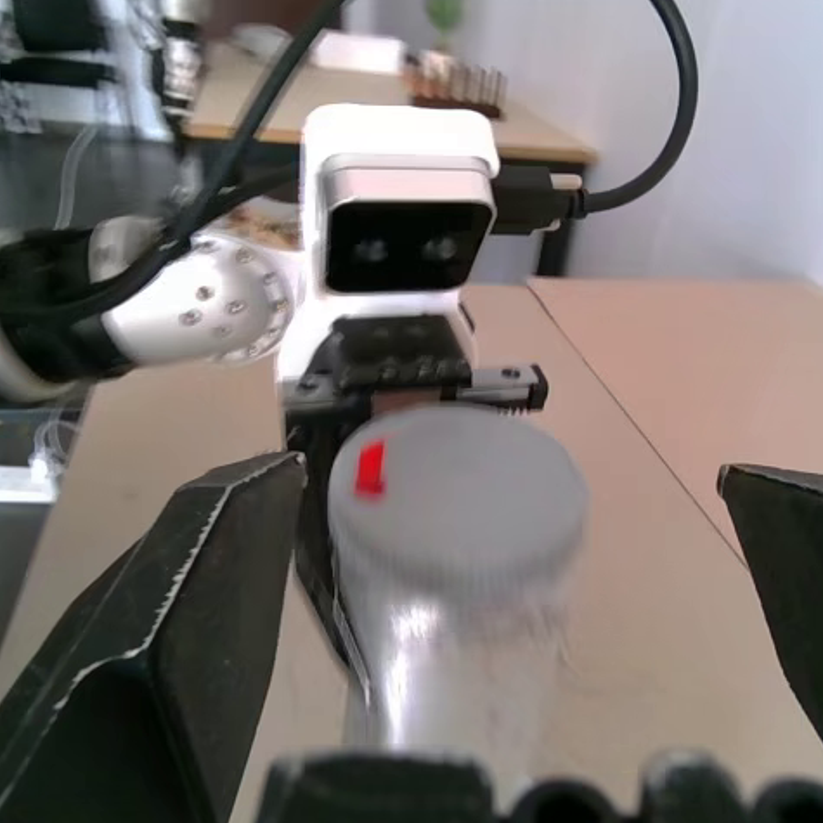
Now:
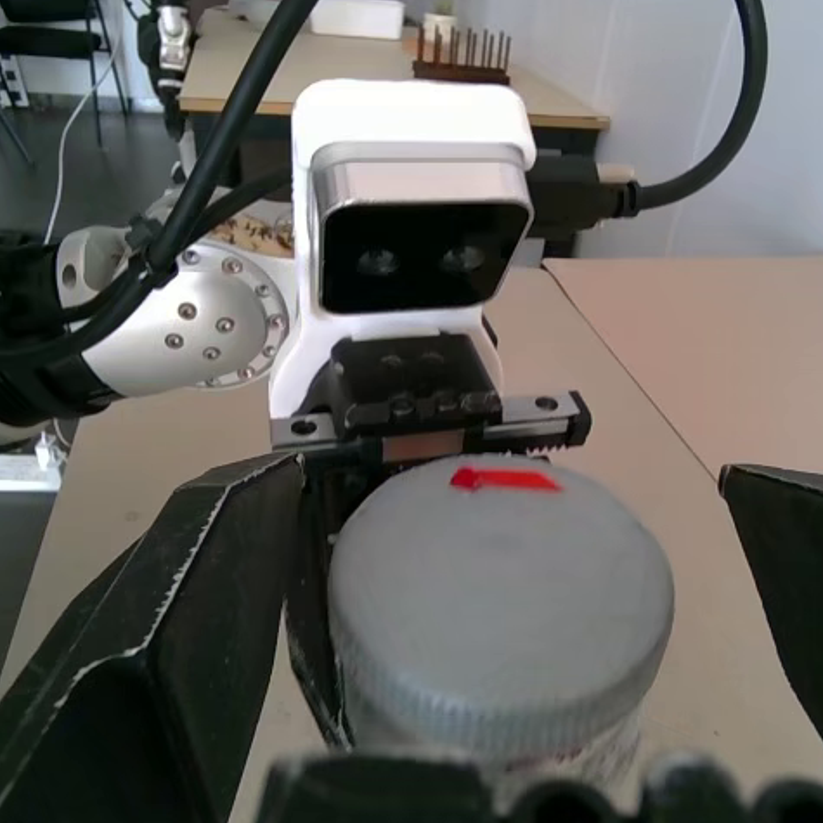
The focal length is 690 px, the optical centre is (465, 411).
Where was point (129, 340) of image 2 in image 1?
[150, 315]
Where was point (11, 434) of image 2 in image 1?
[36, 393]
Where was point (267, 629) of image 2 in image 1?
on the gripper
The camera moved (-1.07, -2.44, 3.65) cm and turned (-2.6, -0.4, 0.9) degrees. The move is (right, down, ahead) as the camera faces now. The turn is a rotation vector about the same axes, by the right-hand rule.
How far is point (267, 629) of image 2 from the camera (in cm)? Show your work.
Match in image 1: it moves with the camera, so can't triangulate
Estimated depth: about 8.3 cm
